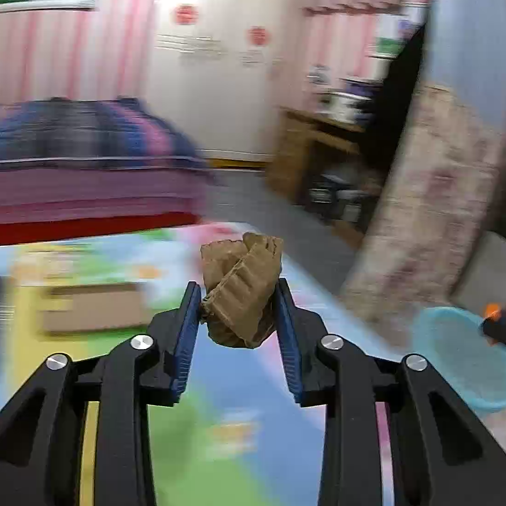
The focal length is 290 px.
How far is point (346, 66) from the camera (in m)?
2.22
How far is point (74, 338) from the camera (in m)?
0.26
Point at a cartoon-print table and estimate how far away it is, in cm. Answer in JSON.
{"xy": [158, 448], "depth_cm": 18.2}
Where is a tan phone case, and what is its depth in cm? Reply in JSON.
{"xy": [93, 309], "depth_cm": 30.6}
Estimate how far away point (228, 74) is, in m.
2.40
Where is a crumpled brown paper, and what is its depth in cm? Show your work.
Location: (241, 295)
Edge pixels: (205, 287), (274, 292)
Size in the image = √((274 − 205)² + (292 − 287)²) = 69 px
True size ≈ 2.8 cm
Depth = focal length × true size / size in the image = 290 × 2.8 / 69 = 11.8 cm
